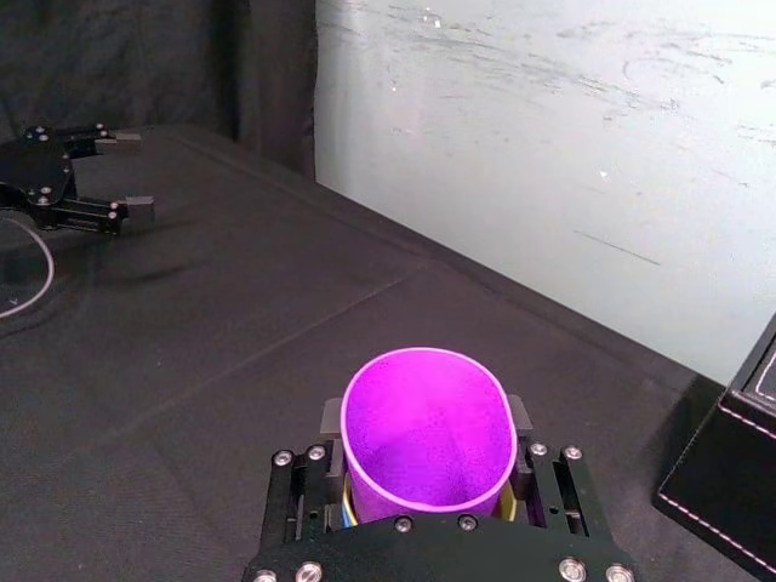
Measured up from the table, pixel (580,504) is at 13.5 cm.
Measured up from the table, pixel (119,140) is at 11.4 cm.
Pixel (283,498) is 12.7 cm above the table.
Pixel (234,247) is 0.0 cm above the table.
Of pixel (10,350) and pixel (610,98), pixel (610,98) is higher.
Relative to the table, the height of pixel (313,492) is 12.7 cm.
